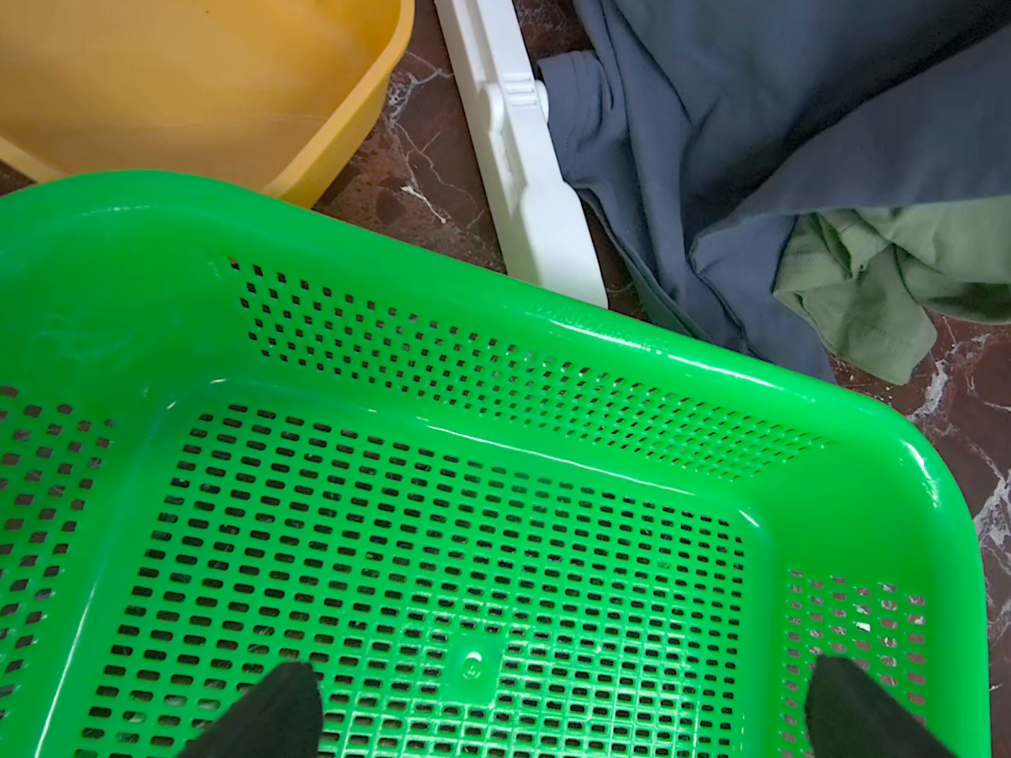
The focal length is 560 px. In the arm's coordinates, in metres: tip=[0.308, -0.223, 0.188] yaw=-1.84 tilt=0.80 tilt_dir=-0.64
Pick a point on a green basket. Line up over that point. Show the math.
Green basket: at (188, 438)
Going straight down, the gripper lands at: (431, 593)
Error right in the picture ≈ -0.103 m
Error up in the picture ≈ 0.060 m
Picture right, in the arm's axes = (cos(yaw), sin(yaw)) = (cos(-1.84), sin(-1.84)) = (-0.266, -0.964)
Picture up, in the arm's axes = (-sin(yaw), cos(yaw)) = (0.964, -0.266)
Move = error right × picture right + error up × picture up = -0.103 × (-0.266, -0.964) + 0.060 × (0.964, -0.266) = (0.085, 0.083) m
New position = tip + move = (0.308, -0.223) + (0.085, 0.083) = (0.393, -0.140) m
Distance to move = √(0.085² + 0.083²) = 0.119 m
Lined up before the move (within 0.02 m)? 0.119 ≥ 0.02, so no
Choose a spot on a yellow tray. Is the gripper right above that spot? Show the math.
Yellow tray: at (110, 19)
Going straight down, the gripper lands at: (431, 593)
Error right in the picture ≈ -0.157 m
Error up in the picture ≈ 0.236 m
Picture right, in the arm's axes = (cos(yaw), sin(yaw)) = (cos(-1.84), sin(-1.84)) = (-0.266, -0.964)
Picture up, in the arm's axes = (-sin(yaw), cos(yaw)) = (0.964, -0.266)
Move = error right × picture right + error up × picture up = -0.157 × (-0.266, -0.964) + 0.236 × (0.964, -0.266) = (0.269, 0.089) m
New position = tip + move = (0.308, -0.223) + (0.269, 0.089) = (0.577, -0.134) m
Distance to move = √(0.269² + 0.089²) = 0.283 m
Lined up (within 0.02 m)? 0.283 ≥ 0.02, so no
